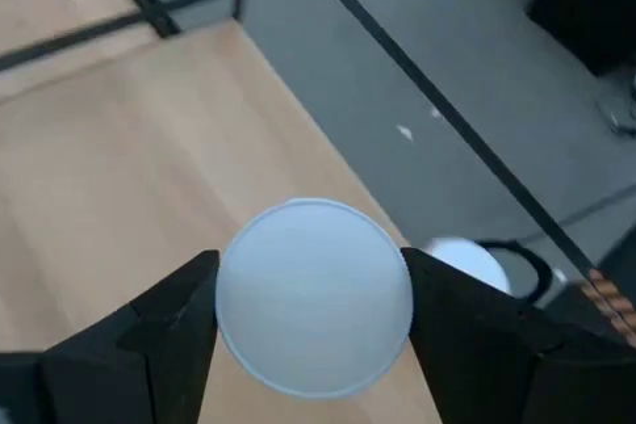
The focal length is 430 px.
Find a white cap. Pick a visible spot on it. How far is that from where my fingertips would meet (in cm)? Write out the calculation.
Where the fingertips would meet: pixel (307, 265), depth ≈ 10.9 cm
White cap: pixel (314, 290), depth ≈ 9.6 cm
Ahead = object depth − fingertip depth = 9.6 − 10.9 = -1.3 cm
Right of the fingertips ≈ 0.0 cm
Down from the fingertips ≈ 0.3 cm
Total distance = √(ahead² + right² + down²) = √((-1.3)² + 0.0² + 0.3²) = 1.3 cm
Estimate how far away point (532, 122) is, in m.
1.699
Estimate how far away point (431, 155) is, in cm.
154.6
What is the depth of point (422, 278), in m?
0.091
